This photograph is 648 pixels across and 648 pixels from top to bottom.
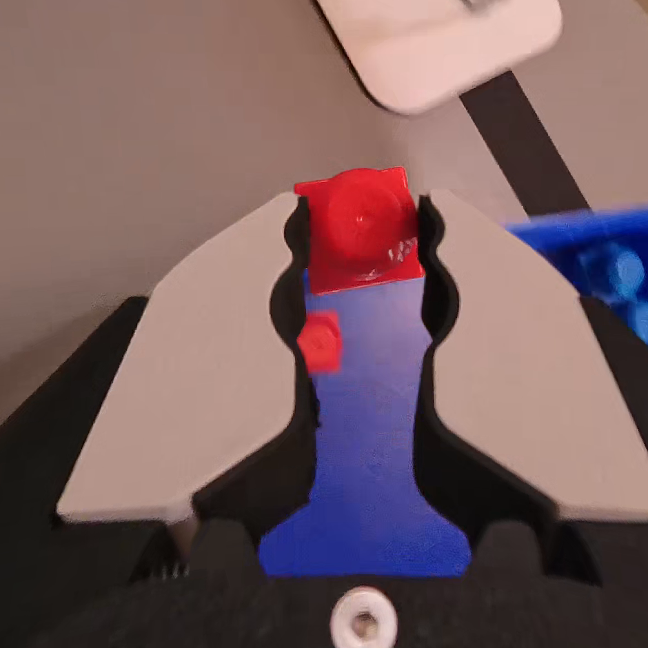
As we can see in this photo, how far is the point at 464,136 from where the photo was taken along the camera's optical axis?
35.1 cm

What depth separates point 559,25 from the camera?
0.359m

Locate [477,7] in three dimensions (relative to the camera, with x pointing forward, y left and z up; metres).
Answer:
(0.344, -0.106, 0.217)

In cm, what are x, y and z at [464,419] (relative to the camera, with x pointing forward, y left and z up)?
(7.5, -1.9, -1.2)

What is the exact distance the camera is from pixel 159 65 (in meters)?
0.310

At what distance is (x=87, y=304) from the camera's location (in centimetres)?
30.8

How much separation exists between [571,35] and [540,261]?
36.2 centimetres

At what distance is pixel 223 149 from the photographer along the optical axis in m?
0.320

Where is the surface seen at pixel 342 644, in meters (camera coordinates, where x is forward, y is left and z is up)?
(0.055, -0.002, -0.028)

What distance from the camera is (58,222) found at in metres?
0.303

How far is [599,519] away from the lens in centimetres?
6.4

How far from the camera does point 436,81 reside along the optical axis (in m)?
0.341

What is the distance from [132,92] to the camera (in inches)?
12.12
